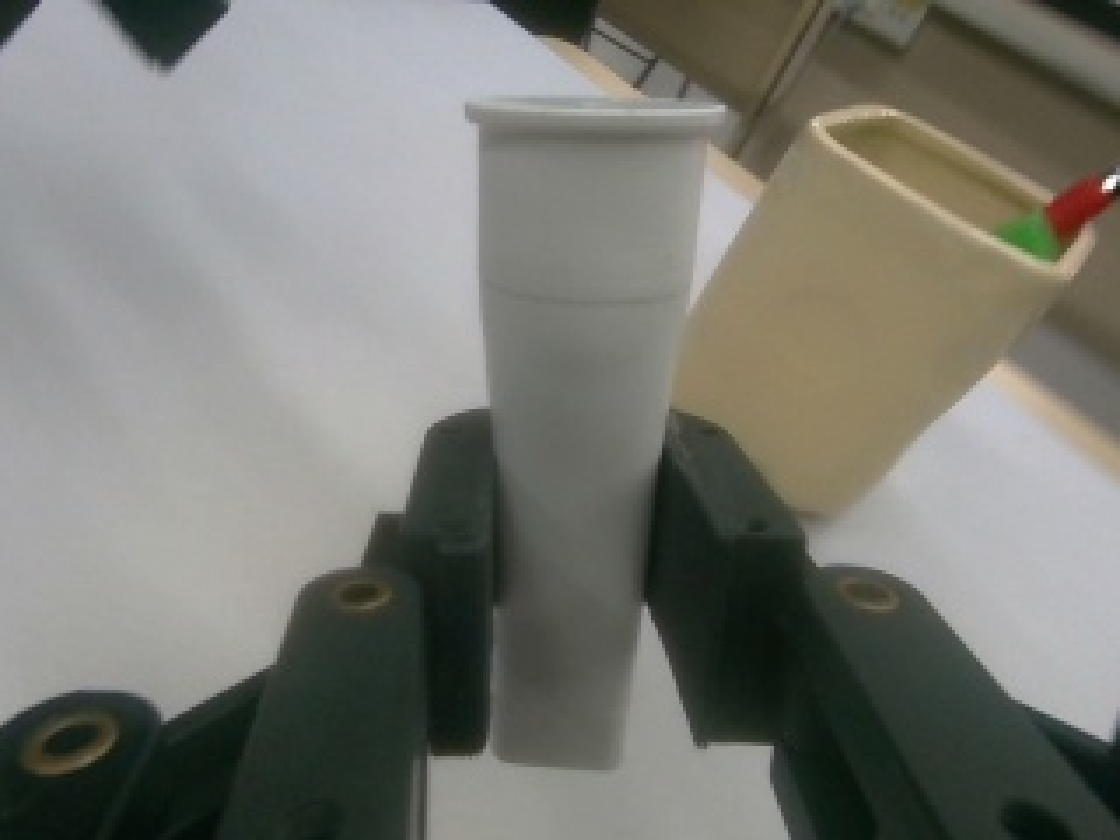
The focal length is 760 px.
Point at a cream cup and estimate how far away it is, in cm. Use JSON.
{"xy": [866, 299], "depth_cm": 21.5}
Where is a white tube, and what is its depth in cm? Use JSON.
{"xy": [579, 351], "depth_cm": 7.8}
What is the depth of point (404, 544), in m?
0.07
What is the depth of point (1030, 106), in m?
1.16
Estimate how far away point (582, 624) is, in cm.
9.3
